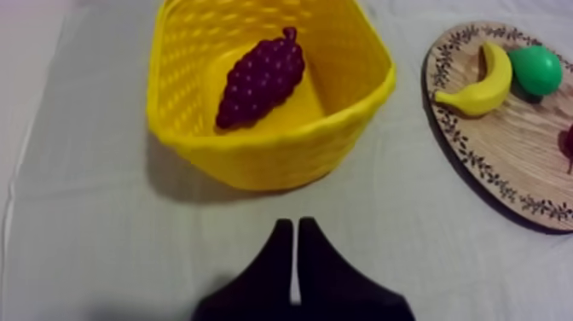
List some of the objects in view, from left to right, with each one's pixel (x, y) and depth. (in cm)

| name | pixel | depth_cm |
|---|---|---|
| dark red toy fruit | [266, 76] | 32.2 |
| yellow plastic basket | [350, 73] | 31.1 |
| yellow toy banana | [477, 99] | 30.7 |
| round wooden board | [514, 150] | 31.5 |
| green toy fruit | [539, 71] | 30.5 |
| dark red toy fruit | [569, 140] | 30.3 |

